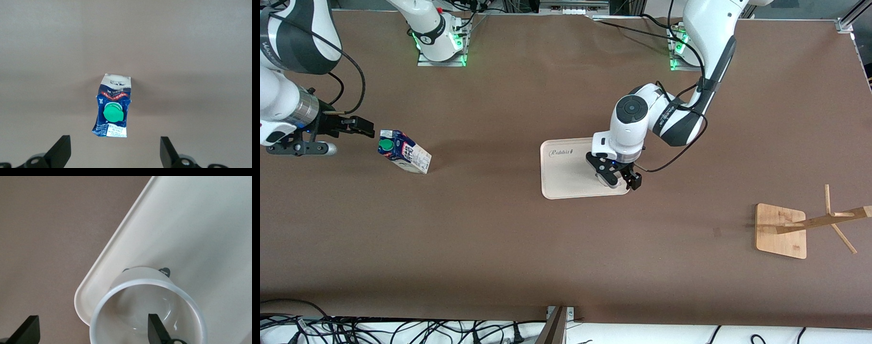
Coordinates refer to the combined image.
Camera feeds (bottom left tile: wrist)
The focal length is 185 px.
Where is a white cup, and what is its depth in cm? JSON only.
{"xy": [143, 297], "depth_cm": 22.8}
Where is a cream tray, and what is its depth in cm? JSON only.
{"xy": [200, 219], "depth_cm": 21.7}
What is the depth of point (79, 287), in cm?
23.8
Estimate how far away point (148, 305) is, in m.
0.228
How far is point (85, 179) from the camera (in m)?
0.234
